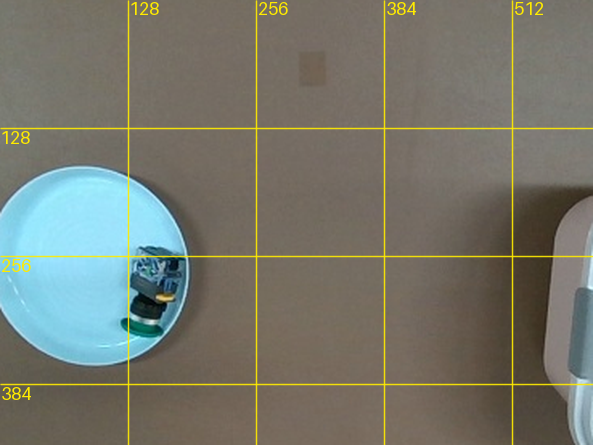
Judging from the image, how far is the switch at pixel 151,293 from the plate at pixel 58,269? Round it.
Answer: 10 centimetres
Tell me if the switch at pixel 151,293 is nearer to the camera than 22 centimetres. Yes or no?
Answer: No.
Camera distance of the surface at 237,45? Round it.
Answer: It's about 57 centimetres away.
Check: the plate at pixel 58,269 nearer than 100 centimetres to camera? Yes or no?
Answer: Yes.
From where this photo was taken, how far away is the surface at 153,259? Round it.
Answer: That's 56 centimetres.
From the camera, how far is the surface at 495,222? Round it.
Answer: 57 centimetres, roughly.
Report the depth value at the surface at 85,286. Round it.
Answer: Depth: 59 centimetres.
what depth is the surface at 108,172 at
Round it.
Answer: I'd say 57 centimetres.
